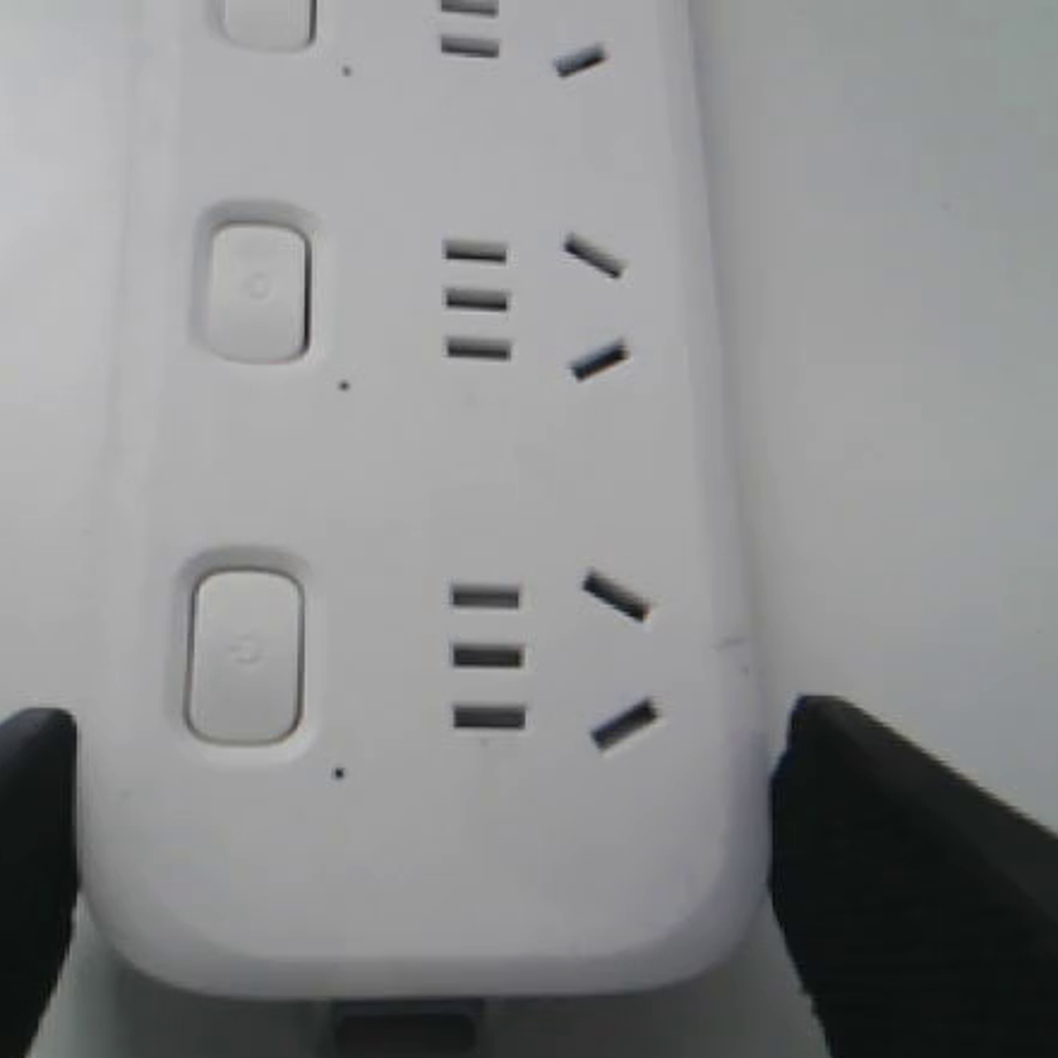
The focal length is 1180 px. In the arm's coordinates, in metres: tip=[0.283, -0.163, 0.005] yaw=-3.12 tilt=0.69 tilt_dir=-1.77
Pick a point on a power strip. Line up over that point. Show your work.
Power strip: pixel (425, 742)
Where the gripper would land: (434, 836)
Offset right in the image ≈ -0.002 m
Offset up in the image ≈ 0.009 m
Image right, in the arm's axes = (cos(yaw), sin(yaw)) = (cos(-3.12), sin(-3.12)) = (-1.000, -0.022)
Image up, in the arm's axes = (-sin(yaw), cos(yaw)) = (0.022, -1.000)
Move = offset right × image right + offset up × image up = -0.002 × (-1.000, -0.022) + 0.009 × (0.022, -1.000) = (0.002, -0.009) m
Target = tip + move = (0.283, -0.163) + (0.002, -0.009) = (0.285, -0.172) m
Distance to move = √(0.002² + (-0.009)²) = 0.009 m
Lined up before the move (within 0.02 m)? 0.009 < 0.02, so yes
